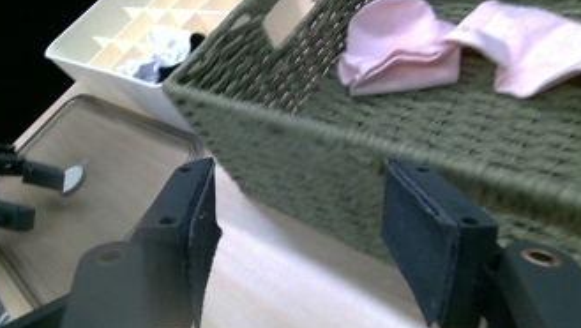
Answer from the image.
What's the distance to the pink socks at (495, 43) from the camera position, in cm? Looks like 27.2 centimetres.
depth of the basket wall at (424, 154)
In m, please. Roughly 0.117 metres.
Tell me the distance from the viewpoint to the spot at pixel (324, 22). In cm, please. Estimated at 31.9 centimetres.
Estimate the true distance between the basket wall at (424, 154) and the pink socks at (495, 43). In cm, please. ~20.2 centimetres
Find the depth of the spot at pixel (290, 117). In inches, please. 6.7 inches or so.
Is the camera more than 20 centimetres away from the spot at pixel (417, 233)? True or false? false
